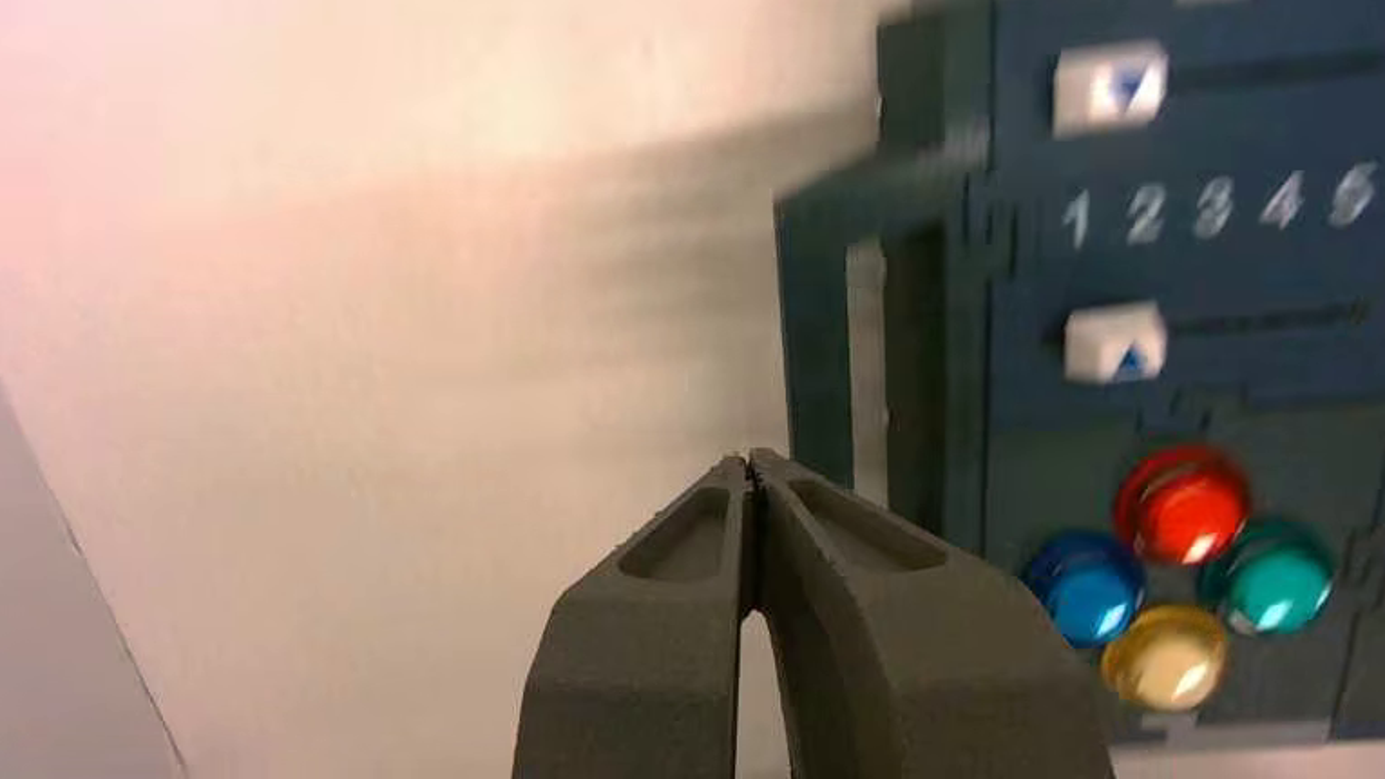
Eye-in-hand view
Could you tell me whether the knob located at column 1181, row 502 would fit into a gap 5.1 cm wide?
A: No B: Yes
B
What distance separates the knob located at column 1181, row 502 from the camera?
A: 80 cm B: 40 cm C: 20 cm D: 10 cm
C
